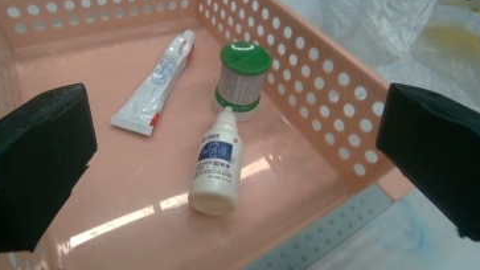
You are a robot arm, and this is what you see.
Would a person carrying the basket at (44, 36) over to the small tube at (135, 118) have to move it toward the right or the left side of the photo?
Right
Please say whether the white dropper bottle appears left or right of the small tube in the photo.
Right
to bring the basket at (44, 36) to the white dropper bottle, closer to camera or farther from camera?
Closer
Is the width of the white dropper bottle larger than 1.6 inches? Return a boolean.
False
